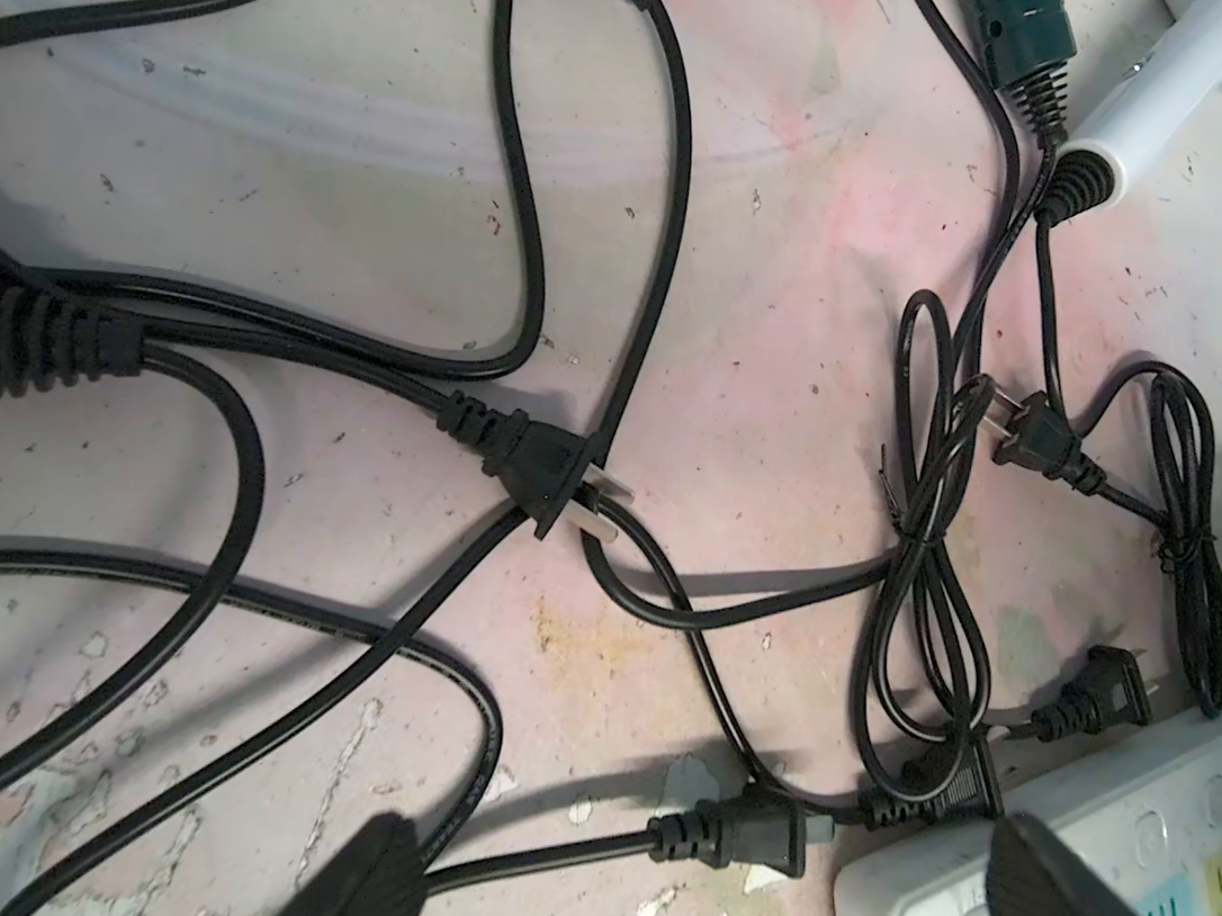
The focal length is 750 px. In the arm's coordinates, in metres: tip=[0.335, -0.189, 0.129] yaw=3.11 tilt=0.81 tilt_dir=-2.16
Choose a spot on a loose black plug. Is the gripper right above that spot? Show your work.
Loose black plug: at (740, 828)
Spot straight below the gripper: (493, 683)
Error right in the picture ≈ 0.062 m
Error up in the picture ≈ -0.036 m
Picture right, in the arm's axes = (cos(yaw), sin(yaw)) = (cos(3.11), sin(3.11)) = (-1.000, 0.032)
Picture up, in the arm's axes = (-sin(yaw), cos(yaw)) = (-0.032, -1.000)
Move = error right * picture right + error up * picture up = 0.062 * (-1.000, 0.032) + (-0.036) * (-0.032, -1.000) = (-0.061, 0.038) m
Target = tip + move = (0.335, -0.189) + (-0.061, 0.038) = (0.274, -0.151) m
Length of the move = sqrt((-0.061)^2 + 0.038^2) = 0.072 m
Lined up (within 0.02 m)? 0.072 >= 0.02, so no
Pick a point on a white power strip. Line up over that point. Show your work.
White power strip: at (926, 896)
Spot straight below the gripper: (493, 683)
Error right in the picture ≈ 0.117 m
Error up in the picture ≈ -0.058 m
Picture right, in the arm's axes = (cos(yaw), sin(yaw)) = (cos(3.11), sin(3.11)) = (-1.000, 0.032)
Picture up, in the arm's axes = (-sin(yaw), cos(yaw)) = (-0.032, -1.000)
Move = error right * picture right + error up * picture up = 0.117 * (-1.000, 0.032) + (-0.058) * (-0.032, -1.000) = (-0.115, 0.062) m
Target = tip + move = (0.335, -0.189) + (-0.115, 0.062) = (0.220, -0.127) m
Length of the move = sqrt((-0.115)^2 + 0.062^2) = 0.131 m
Lined up before the move (within 0.02 m)? 0.131 >= 0.02, so no
